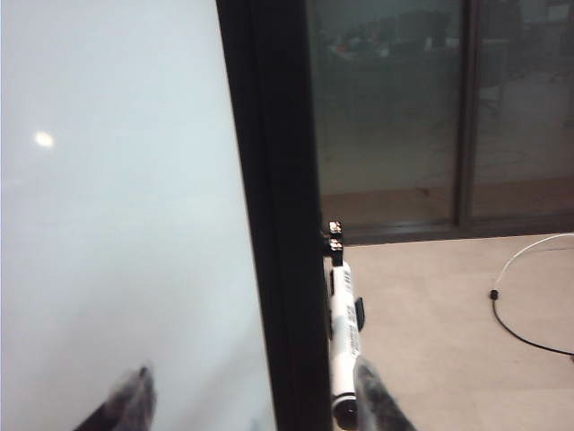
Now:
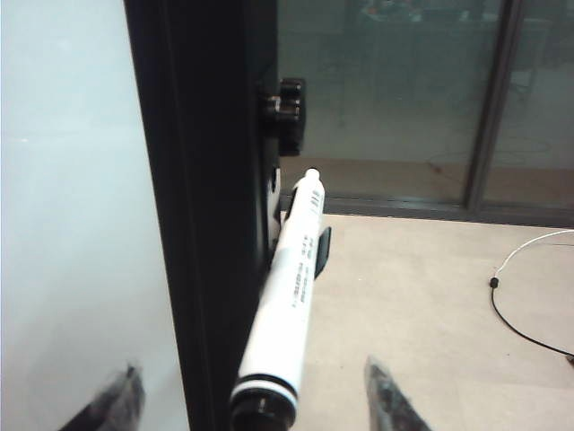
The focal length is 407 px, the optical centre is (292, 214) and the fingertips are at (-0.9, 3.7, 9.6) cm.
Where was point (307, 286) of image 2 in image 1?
[357, 340]
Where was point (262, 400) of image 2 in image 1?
[350, 405]
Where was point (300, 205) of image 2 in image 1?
[339, 284]
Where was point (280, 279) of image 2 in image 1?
[341, 338]
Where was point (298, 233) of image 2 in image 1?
[343, 305]
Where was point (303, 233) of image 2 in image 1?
[346, 304]
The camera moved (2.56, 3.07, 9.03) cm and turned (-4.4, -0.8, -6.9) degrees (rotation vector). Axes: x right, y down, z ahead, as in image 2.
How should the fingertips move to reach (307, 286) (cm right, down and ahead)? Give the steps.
Match in image 1: (357, 340)
Lens distortion: small
With the camera's turn undone = (357, 340) rotated by (4.4, 0.8, 6.9) degrees = (348, 314)
Shift in x = 348 - 307 = 41 px
Pixels from centre = 348 - 292 = 56 px
Depth = (focal length * move right - pixels from centre * move ahead) / shift = (407 * 2.56 - 56 * 9.03) / 41 = (1041.92 - 505.68) / 41 = 536.24 / 41 = 13.1 cm
Right of the camera = (x - centre x) * depth / focal length = (307 - 292) * 13.1 / 407 = 0.5 cm
Down from the camera = (y - centre y) * depth / focal length = (286 - 214) * 13.1 / 407 = 2.3 cm
From the fingertips = (right, down, depth) - fingertips = (0.5, 2.3, 13.1) - (-0.9, 3.7, 9.6) = (1.4, -1.4, 3.5) cm
If I closed now, would that point be between the fingertips? no
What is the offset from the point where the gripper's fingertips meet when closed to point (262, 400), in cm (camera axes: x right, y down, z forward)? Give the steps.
Match in image 1: (350, 405)
Lens distortion: small
With the camera's turn undone = (350, 405) rotated by (4.4, 0.8, 6.9) degrees = (333, 374)
Shift in x = 333 - 262 = 71 px
Pixels from centre = 333 - 292 = 41 px
Depth = (focal length * move right - pixels from centre * move ahead) / shift = (407 * 2.56 - 41 * 9.03) / 71 = (1041.92 - 370.23) / 71 = 671.69 / 71 = 9.5 cm
Right of the camera = (x - centre x) * depth / focal length = (262 - 292) * 9.5 / 407 = -0.7 cm
Down from the camera = (y - centre y) * depth / focal length = (400 - 214) * 9.5 / 407 = 4.3 cm
From the fingertips = (right, down, depth) - fingertips = (-0.7, 4.3, 9.5) - (-0.9, 3.7, 9.6) = (0.2, 0.6, -0.1) cm
If I closed now, would that point be between the fingertips? yes
